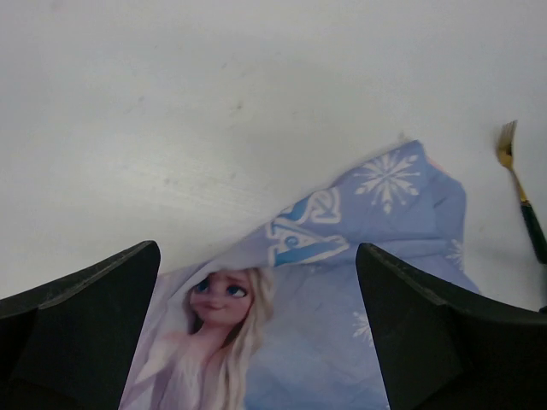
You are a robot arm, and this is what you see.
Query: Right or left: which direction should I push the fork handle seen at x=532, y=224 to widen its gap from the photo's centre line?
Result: Right.
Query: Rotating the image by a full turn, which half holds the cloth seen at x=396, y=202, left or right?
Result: Right.
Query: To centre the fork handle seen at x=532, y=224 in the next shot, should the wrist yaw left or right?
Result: Right.
